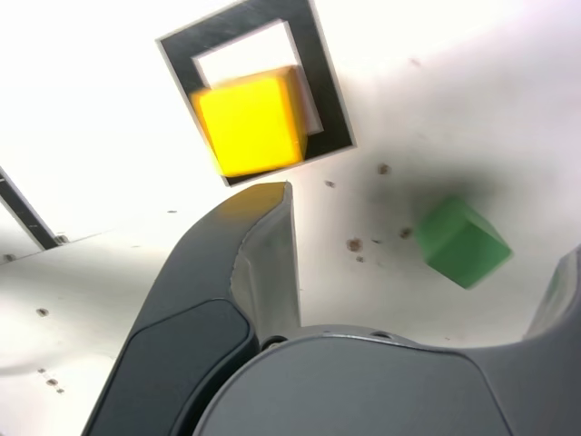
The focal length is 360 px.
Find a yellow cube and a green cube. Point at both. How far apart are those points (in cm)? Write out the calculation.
Yellow cube: pixel (251, 117), depth ≈ 15.6 cm
Green cube: pixel (463, 247), depth ≈ 22.5 cm
Difference in the image plane ≈ 14.3 cm
Depth difference = 22.5 − 15.6 = 6.9 cm
Distance = √(difference in the image plane² + depth difference²) = √(14.3² + 6.9²) = 15.9 cm
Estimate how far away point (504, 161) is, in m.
0.236
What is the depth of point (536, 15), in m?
0.195
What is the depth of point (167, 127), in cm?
24.8
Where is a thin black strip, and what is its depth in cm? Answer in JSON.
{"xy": [24, 213], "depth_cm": 29.7}
